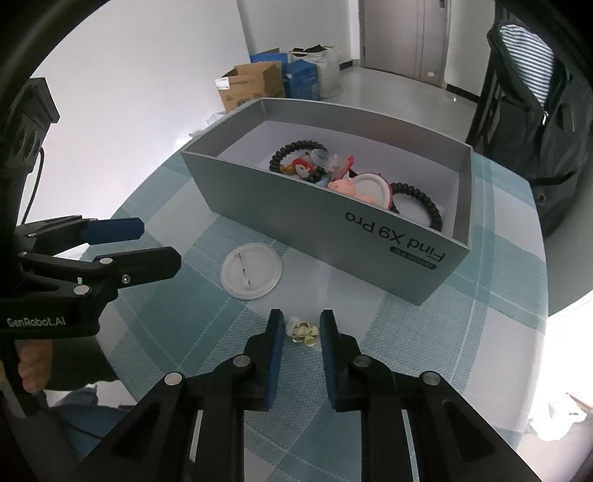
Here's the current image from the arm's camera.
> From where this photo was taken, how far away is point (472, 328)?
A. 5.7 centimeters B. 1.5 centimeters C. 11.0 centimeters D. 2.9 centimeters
C
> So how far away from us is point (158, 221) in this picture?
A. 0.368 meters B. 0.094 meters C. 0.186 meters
C
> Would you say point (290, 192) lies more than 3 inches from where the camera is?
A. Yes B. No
A
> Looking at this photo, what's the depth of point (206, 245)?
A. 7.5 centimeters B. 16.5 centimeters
B
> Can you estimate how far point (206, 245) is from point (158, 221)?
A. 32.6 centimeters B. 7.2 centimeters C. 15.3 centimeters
B
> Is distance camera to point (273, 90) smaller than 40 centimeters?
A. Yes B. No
B
